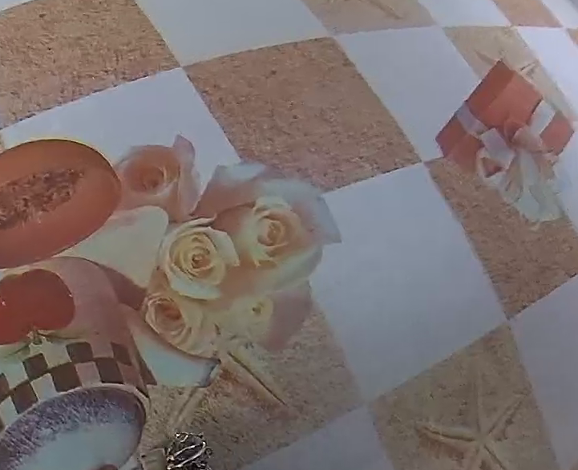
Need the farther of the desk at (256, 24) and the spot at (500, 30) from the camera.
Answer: The spot at (500, 30).
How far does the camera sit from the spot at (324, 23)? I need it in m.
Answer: 0.198 metres.
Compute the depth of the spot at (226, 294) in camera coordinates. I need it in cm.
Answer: 13.8 centimetres.
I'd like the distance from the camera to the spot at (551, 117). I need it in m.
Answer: 0.225 metres.
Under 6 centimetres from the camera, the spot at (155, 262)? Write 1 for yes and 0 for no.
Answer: 0
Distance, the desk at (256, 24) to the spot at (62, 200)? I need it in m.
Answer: 0.106 metres.
